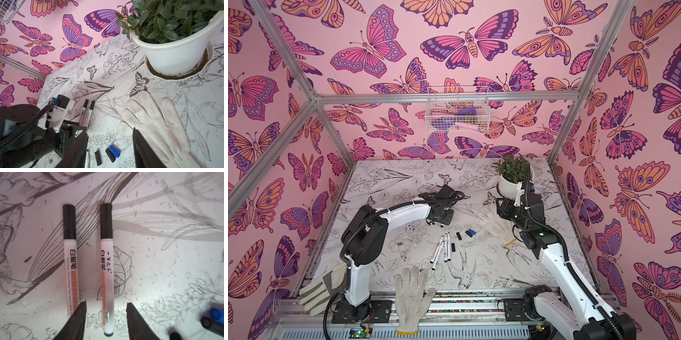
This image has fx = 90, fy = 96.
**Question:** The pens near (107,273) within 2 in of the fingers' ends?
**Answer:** yes

